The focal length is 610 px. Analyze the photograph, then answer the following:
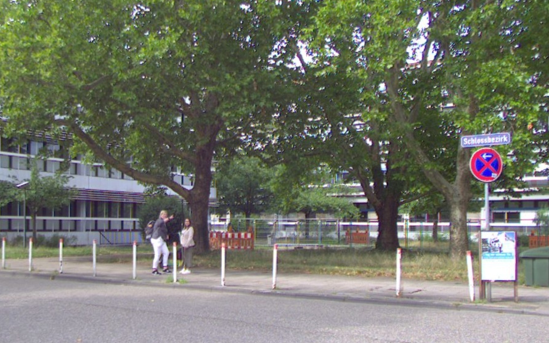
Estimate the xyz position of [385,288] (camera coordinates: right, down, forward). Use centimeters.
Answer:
(222, 234, 1303)

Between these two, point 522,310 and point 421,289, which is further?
point 421,289

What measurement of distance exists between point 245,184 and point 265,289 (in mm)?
41686

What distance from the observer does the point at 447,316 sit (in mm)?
9941

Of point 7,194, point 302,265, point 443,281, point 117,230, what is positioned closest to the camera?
point 443,281

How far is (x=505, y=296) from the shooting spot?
1202 cm

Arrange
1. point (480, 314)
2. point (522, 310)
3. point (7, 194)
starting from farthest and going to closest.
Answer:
point (7, 194), point (522, 310), point (480, 314)

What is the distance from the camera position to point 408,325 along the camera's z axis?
8.85m

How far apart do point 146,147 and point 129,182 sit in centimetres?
963

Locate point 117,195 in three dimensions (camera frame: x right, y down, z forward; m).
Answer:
(-11.71, 1.70, 44.46)

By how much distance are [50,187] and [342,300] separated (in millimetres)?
23272

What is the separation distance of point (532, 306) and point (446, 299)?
134cm

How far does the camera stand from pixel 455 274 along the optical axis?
16.8 meters

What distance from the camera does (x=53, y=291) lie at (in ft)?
39.7

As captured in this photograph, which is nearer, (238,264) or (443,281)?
(443,281)

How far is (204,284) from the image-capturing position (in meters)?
13.5

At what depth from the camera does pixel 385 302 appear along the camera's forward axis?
38.0 feet

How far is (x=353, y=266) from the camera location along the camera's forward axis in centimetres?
1759

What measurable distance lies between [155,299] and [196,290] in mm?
1884

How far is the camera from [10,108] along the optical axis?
20249 millimetres

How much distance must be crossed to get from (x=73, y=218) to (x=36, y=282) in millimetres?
26931

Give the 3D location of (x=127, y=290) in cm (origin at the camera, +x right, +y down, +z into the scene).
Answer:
(-314, 245, 1266)

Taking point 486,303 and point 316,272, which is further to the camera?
point 316,272
